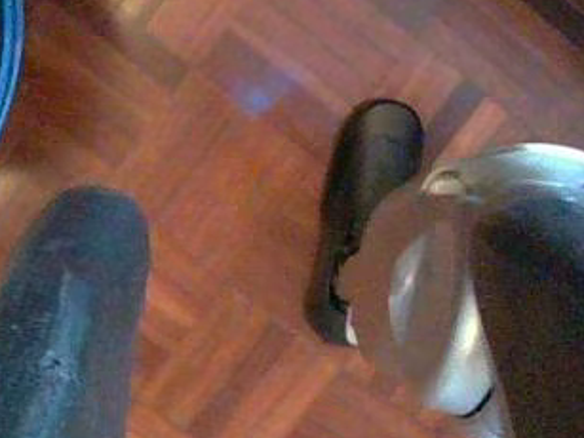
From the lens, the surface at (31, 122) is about 59.5 centimetres away.
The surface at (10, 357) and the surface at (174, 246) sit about 56.8 centimetres from each other.
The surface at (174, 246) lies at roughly 62.5 centimetres from the camera.
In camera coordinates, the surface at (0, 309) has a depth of 6.8 centimetres.
